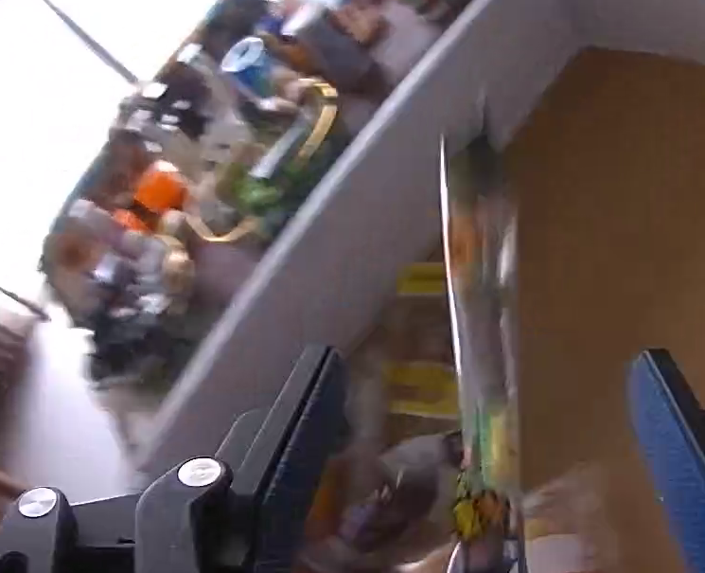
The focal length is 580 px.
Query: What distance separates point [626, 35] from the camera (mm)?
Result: roughly 368 millimeters
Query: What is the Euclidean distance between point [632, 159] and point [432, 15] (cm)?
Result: roughly 51 centimeters
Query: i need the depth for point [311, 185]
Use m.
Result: roughly 0.71 meters
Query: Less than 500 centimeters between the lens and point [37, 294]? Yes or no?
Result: yes
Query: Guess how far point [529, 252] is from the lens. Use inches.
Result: roughly 15 inches
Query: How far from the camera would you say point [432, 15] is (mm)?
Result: roughly 754 millimeters
